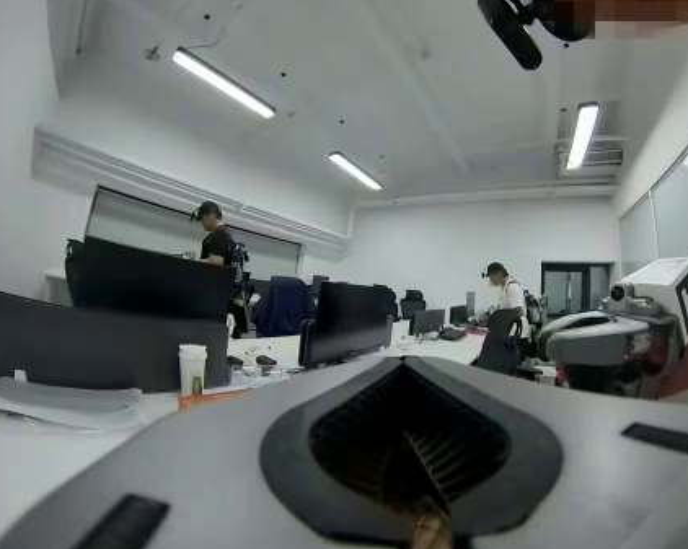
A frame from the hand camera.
camera to the cup seen at [193, 368] distance pls
A) 2.5 ft
B) 1.5 ft
Answer: A
The surface at [291, 184] is less than 7 ft from camera, true?
A) No
B) Yes
Answer: A
Is it the case that the surface at [266, 341] is closer to the camera than the surface at [421, 336]?
A) Yes
B) No
Answer: A
Distance of the surface at [506, 105] from the lens?
A) 7.1 ft
B) 3.7 ft
Answer: A
In the actual world, the cup seen at [193, 368] is how far from the surface at [188, 149]?
A) 6.0 ft
B) 11.9 ft
Answer: B
Does the surface at [568, 308] or the surface at [617, 321] sit farther from the camera?
A) the surface at [568, 308]
B) the surface at [617, 321]
Answer: A
Could you work out the distance between the surface at [266, 341] and the surface at [506, 105]?
A) 5.9 ft
B) 11.8 ft
C) 8.3 ft
Answer: B
From the camera, how far is the surface at [188, 149]?
A) 17.7 ft
B) 10.3 ft
C) 30.3 ft
D) 51.8 ft
Answer: B
